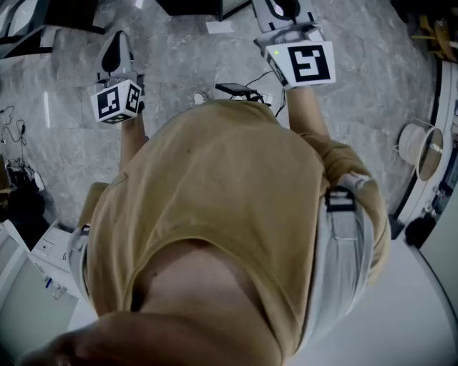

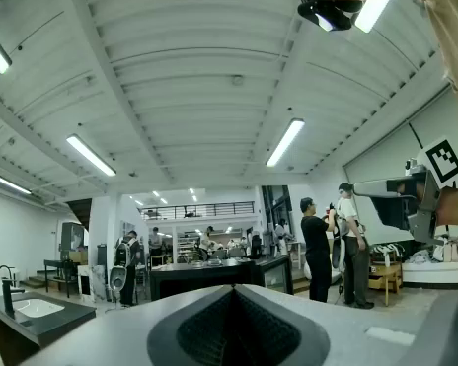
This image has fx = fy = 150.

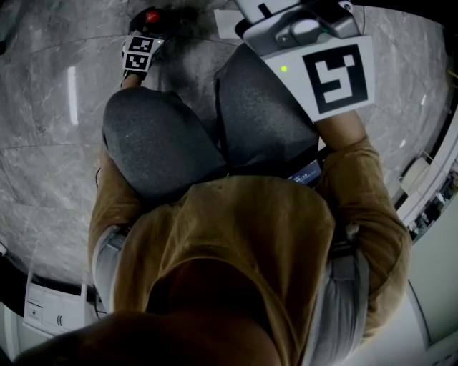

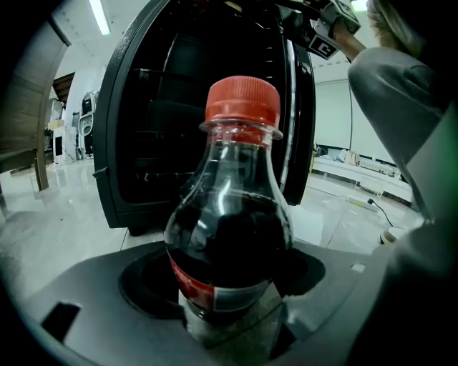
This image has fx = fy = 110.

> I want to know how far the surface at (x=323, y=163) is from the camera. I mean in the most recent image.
About 2.44 metres
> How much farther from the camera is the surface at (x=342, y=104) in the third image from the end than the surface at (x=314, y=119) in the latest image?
1.57 metres
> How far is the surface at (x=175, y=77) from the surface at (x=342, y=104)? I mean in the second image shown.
About 2.23 metres
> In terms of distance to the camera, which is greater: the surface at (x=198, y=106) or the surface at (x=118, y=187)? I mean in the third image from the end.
The surface at (x=118, y=187)
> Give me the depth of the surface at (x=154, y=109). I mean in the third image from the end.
About 1.78 metres
